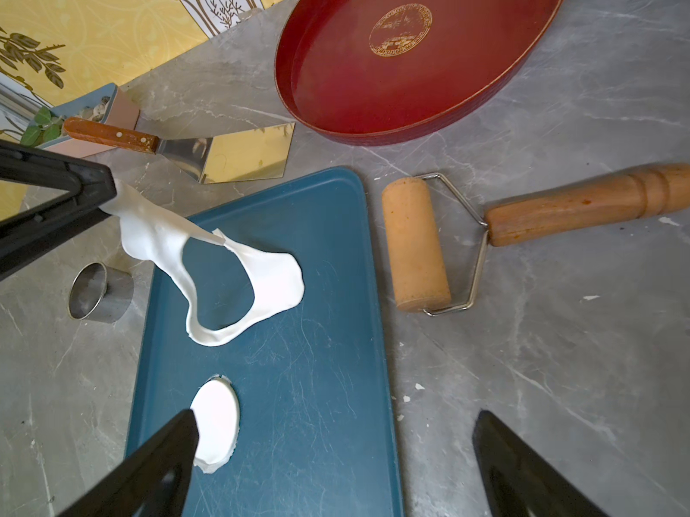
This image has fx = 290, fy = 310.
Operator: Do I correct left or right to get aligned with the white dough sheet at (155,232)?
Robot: left
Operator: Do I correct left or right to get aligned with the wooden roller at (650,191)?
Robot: right
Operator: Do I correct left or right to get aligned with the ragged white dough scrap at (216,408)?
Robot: left
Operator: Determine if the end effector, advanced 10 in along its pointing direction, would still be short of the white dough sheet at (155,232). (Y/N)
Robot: N
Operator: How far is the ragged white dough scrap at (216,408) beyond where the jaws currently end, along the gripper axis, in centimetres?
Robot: 12 cm
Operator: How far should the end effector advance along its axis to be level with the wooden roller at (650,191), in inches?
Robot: 5 in
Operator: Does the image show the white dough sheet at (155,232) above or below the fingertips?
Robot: above
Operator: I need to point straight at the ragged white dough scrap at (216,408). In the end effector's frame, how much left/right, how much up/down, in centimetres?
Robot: left: 11 cm, then down: 15 cm
